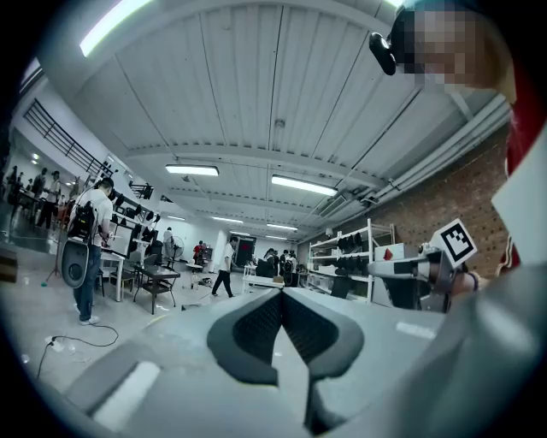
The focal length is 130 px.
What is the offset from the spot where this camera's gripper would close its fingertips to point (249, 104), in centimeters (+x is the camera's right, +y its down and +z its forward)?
(-35.3, -149.5, 112.2)

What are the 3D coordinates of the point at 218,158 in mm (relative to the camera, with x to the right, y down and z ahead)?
(-1144, -1244, 2224)

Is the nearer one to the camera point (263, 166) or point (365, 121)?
point (365, 121)

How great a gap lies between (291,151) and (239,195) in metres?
2.220

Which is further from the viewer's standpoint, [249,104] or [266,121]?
[266,121]

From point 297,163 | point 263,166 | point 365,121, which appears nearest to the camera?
point 365,121

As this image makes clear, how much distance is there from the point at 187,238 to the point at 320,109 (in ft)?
18.772

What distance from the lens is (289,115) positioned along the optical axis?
4.429 ft

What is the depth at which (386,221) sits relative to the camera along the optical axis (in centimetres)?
212.3

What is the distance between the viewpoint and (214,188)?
3.395 metres

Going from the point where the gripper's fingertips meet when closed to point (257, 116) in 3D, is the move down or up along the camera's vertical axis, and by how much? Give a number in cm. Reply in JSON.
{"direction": "up", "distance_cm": 143.6}

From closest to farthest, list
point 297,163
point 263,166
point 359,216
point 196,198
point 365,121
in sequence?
point 365,121, point 297,163, point 263,166, point 359,216, point 196,198

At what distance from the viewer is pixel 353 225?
10.469 feet

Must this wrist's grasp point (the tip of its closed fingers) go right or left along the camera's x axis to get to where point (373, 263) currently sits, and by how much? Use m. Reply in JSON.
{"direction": "right", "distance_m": 0.164}

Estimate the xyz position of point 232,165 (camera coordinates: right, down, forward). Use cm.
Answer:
(-89.9, -115.8, 240.5)

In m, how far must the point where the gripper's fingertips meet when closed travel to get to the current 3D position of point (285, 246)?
5.119

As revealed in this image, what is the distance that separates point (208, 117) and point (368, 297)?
11.671ft

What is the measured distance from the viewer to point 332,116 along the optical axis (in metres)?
1.250

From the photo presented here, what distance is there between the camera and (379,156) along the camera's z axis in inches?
63.59

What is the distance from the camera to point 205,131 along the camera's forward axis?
5.289ft

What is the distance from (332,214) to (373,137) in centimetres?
228.0

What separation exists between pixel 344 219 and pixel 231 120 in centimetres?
364.3

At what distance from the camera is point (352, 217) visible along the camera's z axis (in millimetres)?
3184

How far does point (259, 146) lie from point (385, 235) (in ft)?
9.264

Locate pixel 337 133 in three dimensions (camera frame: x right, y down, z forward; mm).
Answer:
(819, -1224, 1476)

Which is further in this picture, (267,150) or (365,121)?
(267,150)

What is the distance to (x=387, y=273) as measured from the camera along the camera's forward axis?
167mm
